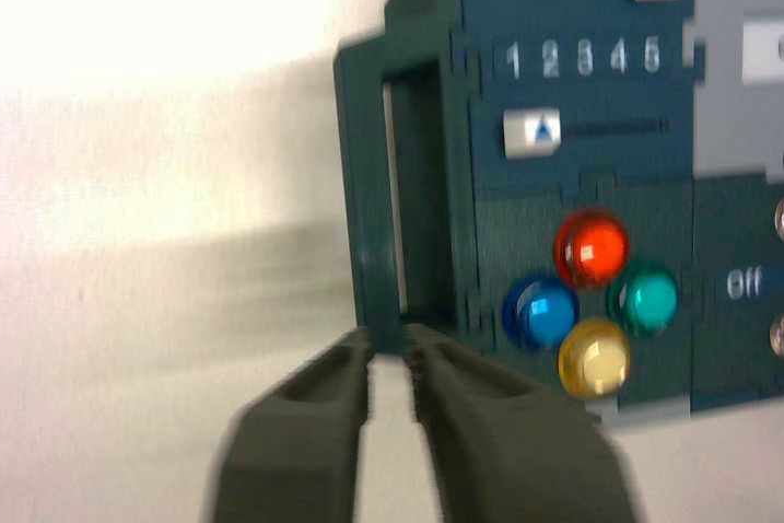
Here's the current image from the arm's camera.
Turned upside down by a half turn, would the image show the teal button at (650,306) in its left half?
Yes.
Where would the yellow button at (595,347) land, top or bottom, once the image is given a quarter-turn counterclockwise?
Top.
